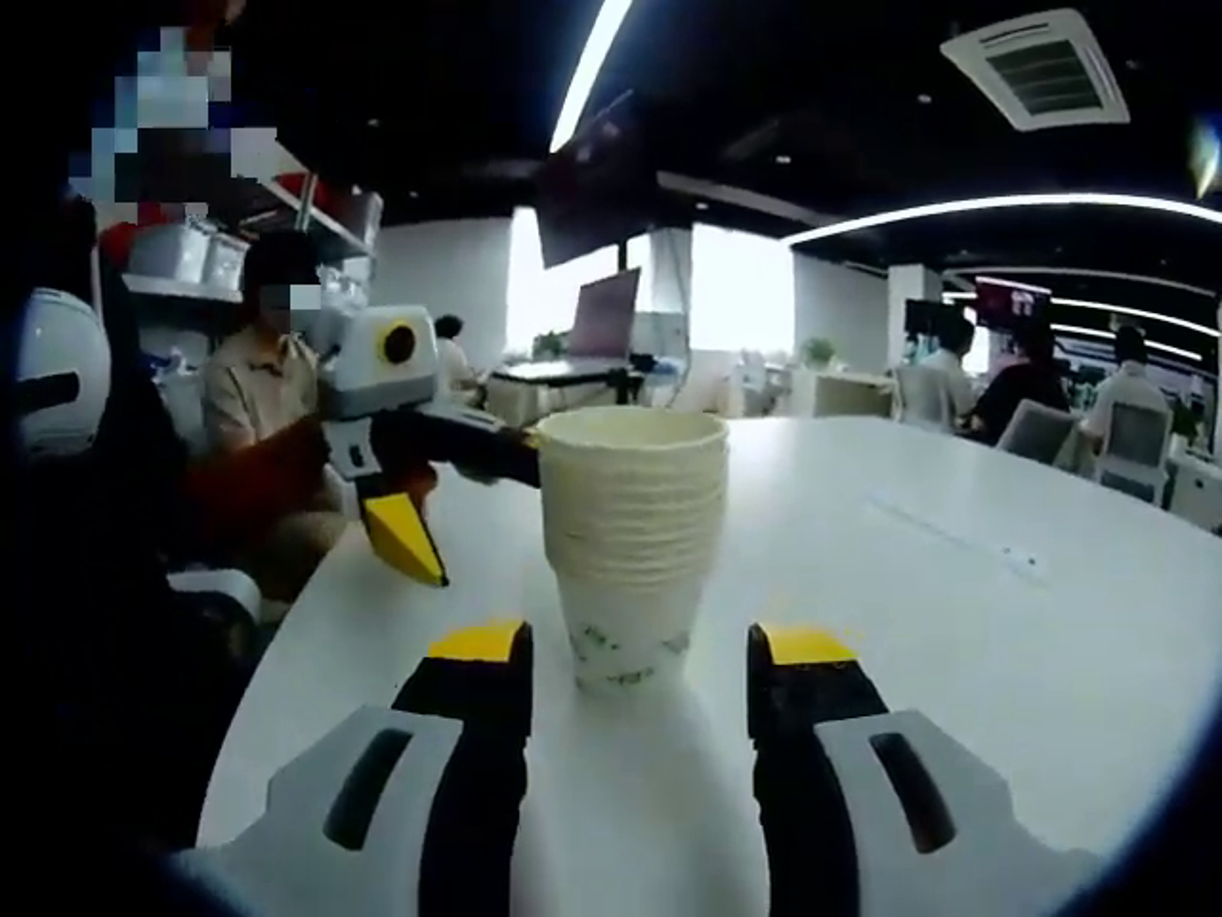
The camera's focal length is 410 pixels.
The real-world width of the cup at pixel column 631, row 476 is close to six centimetres.
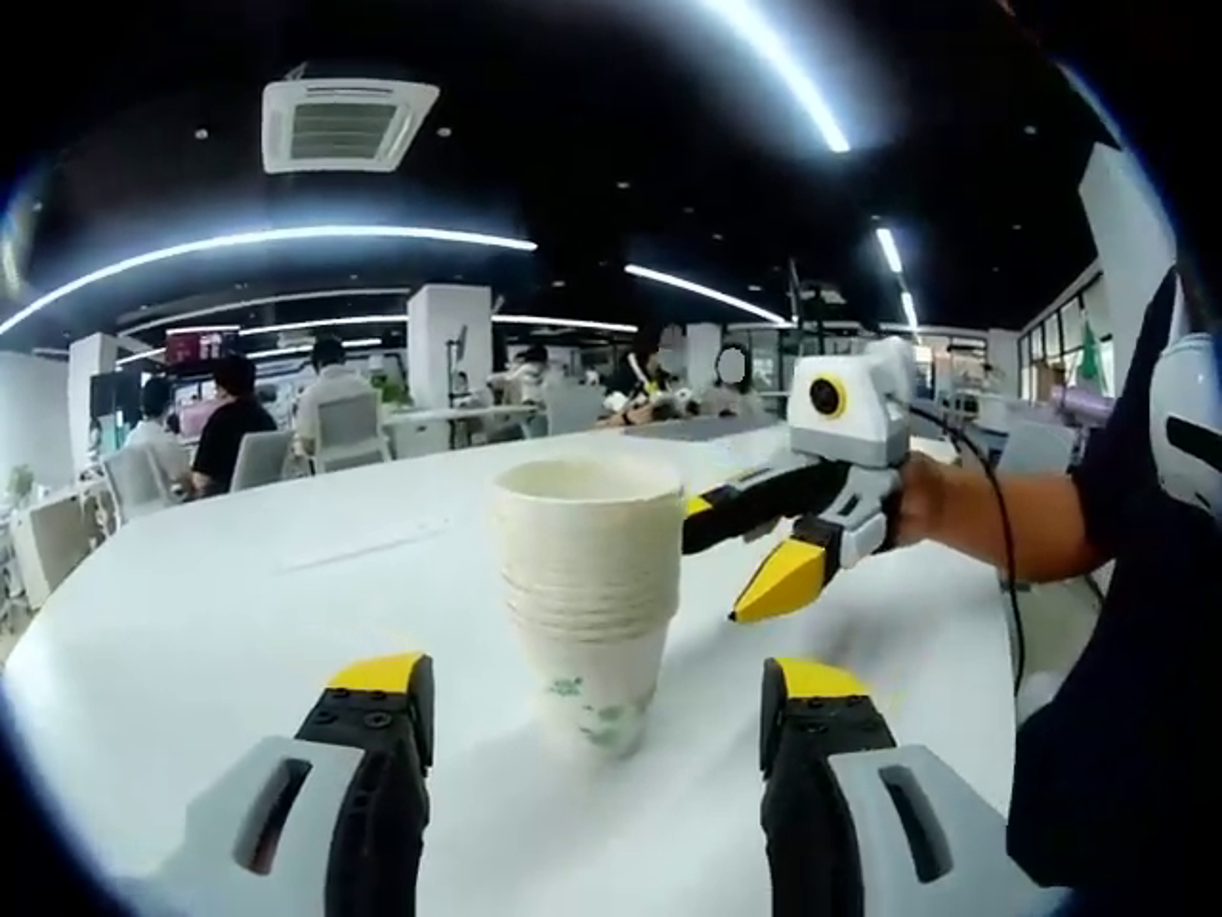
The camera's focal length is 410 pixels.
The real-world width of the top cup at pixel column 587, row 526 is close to six centimetres.
